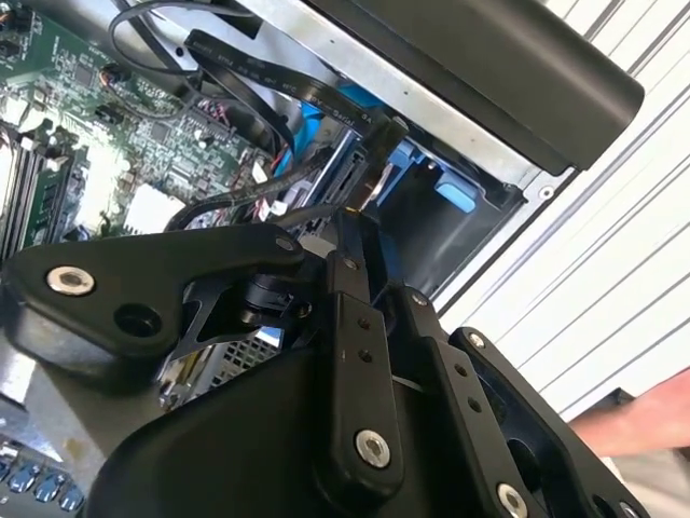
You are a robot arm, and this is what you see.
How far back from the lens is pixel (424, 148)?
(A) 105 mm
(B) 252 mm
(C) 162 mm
(C) 162 mm

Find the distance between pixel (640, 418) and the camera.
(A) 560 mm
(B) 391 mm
(A) 560 mm

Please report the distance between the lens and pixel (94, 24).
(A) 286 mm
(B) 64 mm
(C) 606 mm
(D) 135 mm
(A) 286 mm

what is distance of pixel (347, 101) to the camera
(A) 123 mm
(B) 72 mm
(A) 123 mm

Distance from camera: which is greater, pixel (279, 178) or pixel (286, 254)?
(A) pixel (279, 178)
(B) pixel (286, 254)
(A) pixel (279, 178)

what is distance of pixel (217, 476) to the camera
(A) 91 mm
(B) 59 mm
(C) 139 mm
(B) 59 mm

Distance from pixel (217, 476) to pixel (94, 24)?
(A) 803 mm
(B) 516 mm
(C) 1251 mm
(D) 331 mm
(D) 331 mm

